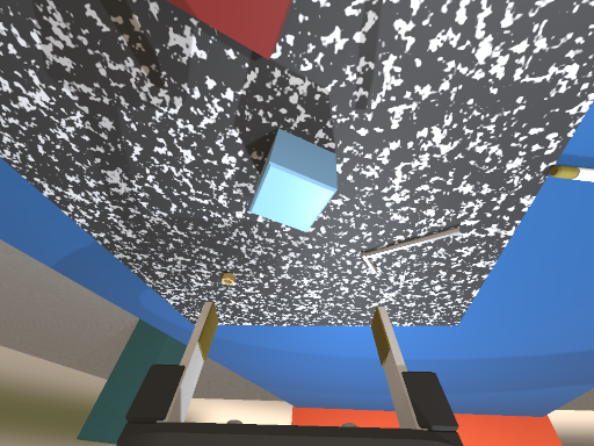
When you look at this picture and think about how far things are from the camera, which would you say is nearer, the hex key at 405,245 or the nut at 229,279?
the hex key
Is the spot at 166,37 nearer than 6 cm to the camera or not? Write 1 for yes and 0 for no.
0
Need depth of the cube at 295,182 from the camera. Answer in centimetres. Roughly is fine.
13 cm
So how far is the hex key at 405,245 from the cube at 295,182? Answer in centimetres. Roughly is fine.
13 cm
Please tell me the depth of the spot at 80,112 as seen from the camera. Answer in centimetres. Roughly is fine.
15 cm
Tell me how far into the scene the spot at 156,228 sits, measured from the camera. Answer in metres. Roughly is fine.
0.23 m
